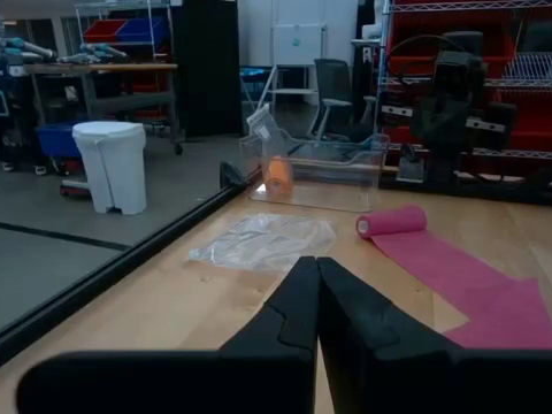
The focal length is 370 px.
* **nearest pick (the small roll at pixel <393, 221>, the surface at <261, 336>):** the surface at <261, 336>
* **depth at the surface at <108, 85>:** 12 feet
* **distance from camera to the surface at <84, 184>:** 9 feet
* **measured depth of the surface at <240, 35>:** 16 feet
